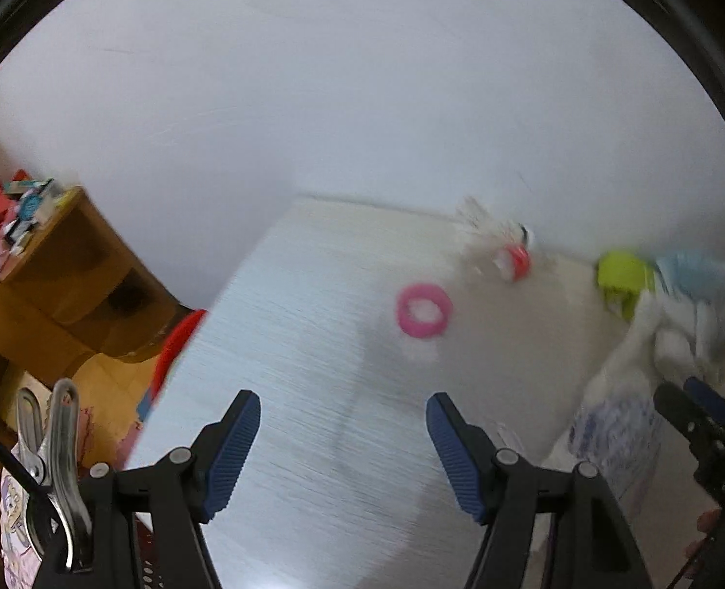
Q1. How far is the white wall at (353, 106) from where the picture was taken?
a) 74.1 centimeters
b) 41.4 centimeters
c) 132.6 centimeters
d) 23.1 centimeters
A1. d) 23.1 centimeters

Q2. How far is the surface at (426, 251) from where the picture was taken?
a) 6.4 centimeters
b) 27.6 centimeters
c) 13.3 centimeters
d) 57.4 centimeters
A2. b) 27.6 centimeters

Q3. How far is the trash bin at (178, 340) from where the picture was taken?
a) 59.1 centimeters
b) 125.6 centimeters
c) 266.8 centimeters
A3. a) 59.1 centimeters

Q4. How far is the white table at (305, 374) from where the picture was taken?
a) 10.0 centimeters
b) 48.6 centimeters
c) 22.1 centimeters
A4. c) 22.1 centimeters

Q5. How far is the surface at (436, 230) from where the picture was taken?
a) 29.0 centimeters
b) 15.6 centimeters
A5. a) 29.0 centimeters

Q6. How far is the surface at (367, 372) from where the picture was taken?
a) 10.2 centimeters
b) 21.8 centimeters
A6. b) 21.8 centimeters

